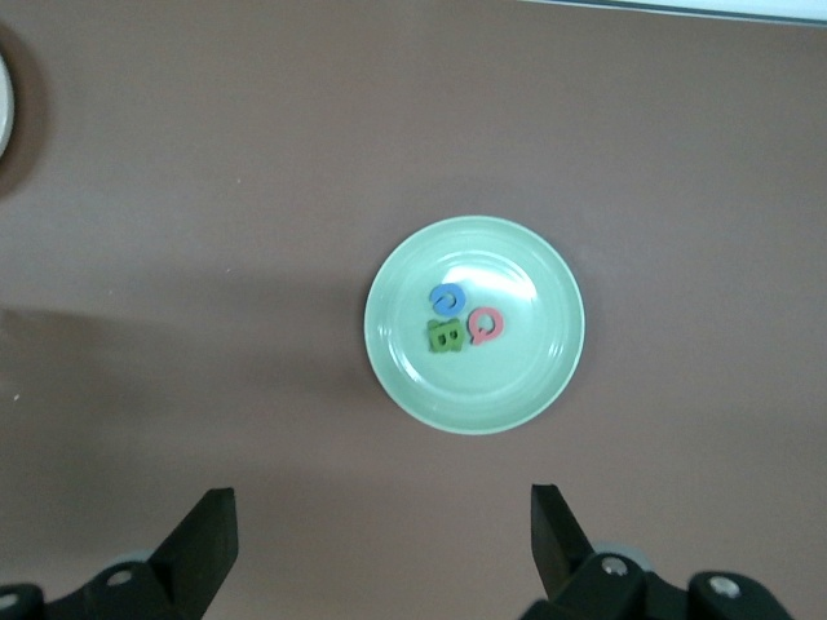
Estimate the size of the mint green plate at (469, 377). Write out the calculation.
Real size ≈ 19.7 cm
Opposite edges: (365, 324), (583, 324)
Apparent size = 583 - 365 = 218 px
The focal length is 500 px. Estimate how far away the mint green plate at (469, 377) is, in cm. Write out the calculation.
Depth = focal length × real size / apparent size = 500 × 19.7 / 218 = 45.2 cm
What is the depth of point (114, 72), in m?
0.481
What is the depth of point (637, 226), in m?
0.460
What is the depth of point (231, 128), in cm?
47.7
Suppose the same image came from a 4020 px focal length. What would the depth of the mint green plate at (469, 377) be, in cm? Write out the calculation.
Depth = focal length × real size / apparent size = 4020 × 19.7 / 218 = 363.3 cm
